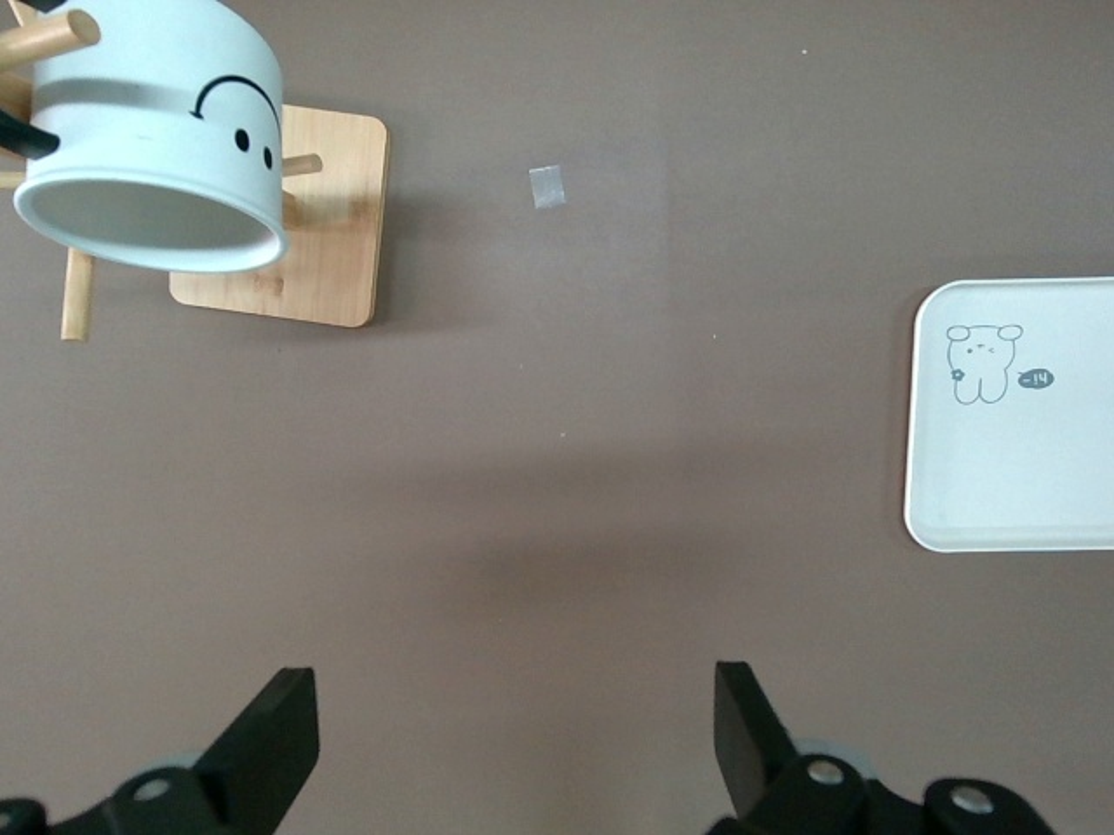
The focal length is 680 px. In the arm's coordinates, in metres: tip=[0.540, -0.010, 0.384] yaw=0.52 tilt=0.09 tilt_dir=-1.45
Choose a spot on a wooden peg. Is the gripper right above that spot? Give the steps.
Wooden peg: pixel (79, 265)
Where the gripper would land: (567, 419)
Gap right in the picture ≈ -0.210 m
Gap up in the picture ≈ 0.112 m
Picture right, in the arm's axes = (cos(yaw), sin(yaw)) = (cos(0.52), sin(0.52)) = (0.868, 0.497)
Picture up, in the arm's axes = (-sin(yaw), cos(yaw)) = (-0.497, 0.868)
Move = gap right · picture right + gap up · picture up = -0.210 · (0.868, 0.497) + 0.112 · (-0.497, 0.868) = (-0.238, -0.007) m
Goal = tip + move = (0.540, -0.010) + (-0.238, -0.007) = (0.302, -0.017) m
Length of the move = √((-0.238)² + (-0.007)²) = 0.238 m
Lined up (within 0.02 m)? 0.238 ≥ 0.02, so no
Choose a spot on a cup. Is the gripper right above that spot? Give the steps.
Cup: pixel (161, 178)
Where the gripper would land: (567, 419)
Gap right in the picture ≈ -0.133 m
Gap up in the picture ≈ 0.137 m
Picture right, in the arm's axes = (cos(yaw), sin(yaw)) = (cos(0.52), sin(0.52)) = (0.868, 0.497)
Picture up, in the arm's axes = (-sin(yaw), cos(yaw)) = (-0.497, 0.868)
Move = gap right · picture right + gap up · picture up = -0.133 · (0.868, 0.497) + 0.137 · (-0.497, 0.868) = (-0.184, 0.053) m
Goal = tip + move = (0.540, -0.010) + (-0.184, 0.053) = (0.356, 0.043) m
Length of the move = √((-0.184)² + 0.053²) = 0.191 m
Lined up (within 0.02 m)? 0.191 ≥ 0.02, so no
